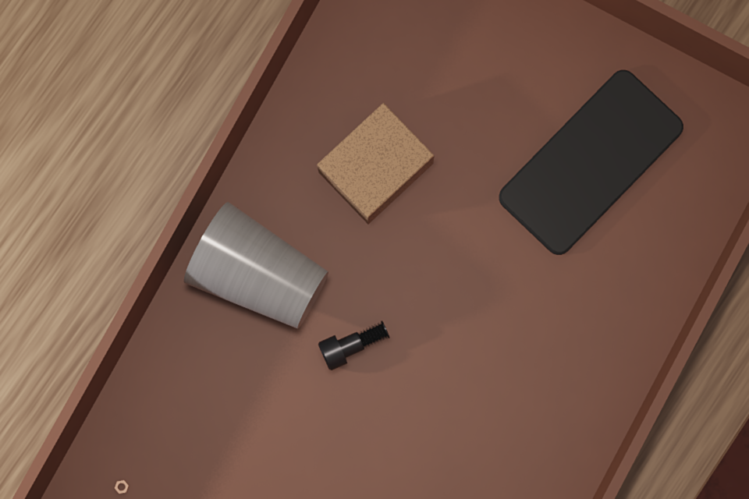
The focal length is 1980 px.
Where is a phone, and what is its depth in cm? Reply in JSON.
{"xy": [591, 162], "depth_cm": 159.3}
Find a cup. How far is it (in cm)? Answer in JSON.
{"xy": [254, 268], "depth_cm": 152.5}
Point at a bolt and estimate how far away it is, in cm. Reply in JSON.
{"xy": [349, 345], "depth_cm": 156.4}
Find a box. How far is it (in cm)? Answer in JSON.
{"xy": [375, 163], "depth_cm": 156.1}
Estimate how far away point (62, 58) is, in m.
1.618
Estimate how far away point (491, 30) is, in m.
1.615
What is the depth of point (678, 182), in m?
1.599
